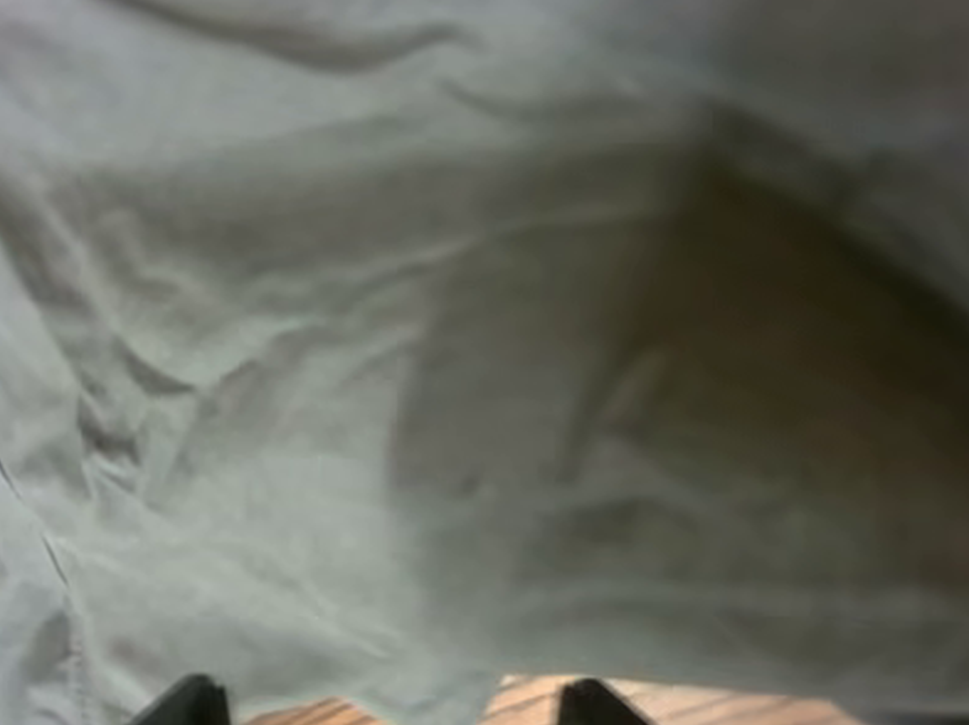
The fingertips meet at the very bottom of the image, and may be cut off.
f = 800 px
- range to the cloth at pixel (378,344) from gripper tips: 12.3cm
